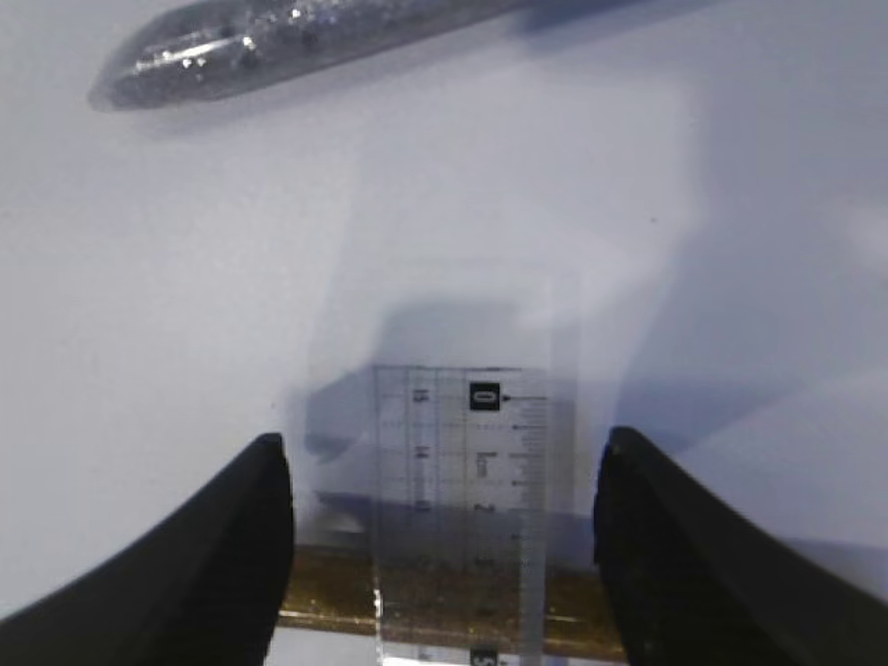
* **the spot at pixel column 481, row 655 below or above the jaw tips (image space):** below
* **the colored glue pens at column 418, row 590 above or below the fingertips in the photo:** below
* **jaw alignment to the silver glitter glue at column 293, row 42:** left by 0.02 m, then up by 0.07 m
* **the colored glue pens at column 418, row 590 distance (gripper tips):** 0.03 m
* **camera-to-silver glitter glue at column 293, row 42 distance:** 0.11 m
